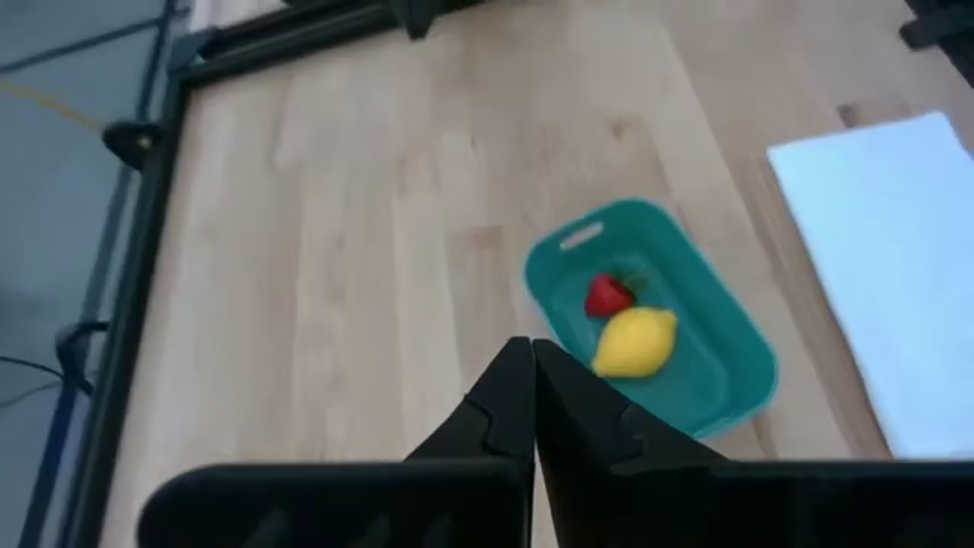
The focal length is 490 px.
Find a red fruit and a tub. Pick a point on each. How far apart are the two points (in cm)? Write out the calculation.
Red fruit: at (611, 294), depth ≈ 33.3 cm
Tub: at (716, 379), depth ≈ 32.1 cm
Gap across the image ≈ 8.7 cm
Depth gap = 33.3 - 32.1 = 1.2 cm
Total distance = sqrt(gap across the image^2 + depth gap^2) = sqrt(8.7^2 + 1.2^2) = 8.8 cm
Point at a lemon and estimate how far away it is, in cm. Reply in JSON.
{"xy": [635, 341], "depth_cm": 30.8}
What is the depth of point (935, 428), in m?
0.27
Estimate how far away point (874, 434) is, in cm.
29.1
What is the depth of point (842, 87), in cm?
39.6
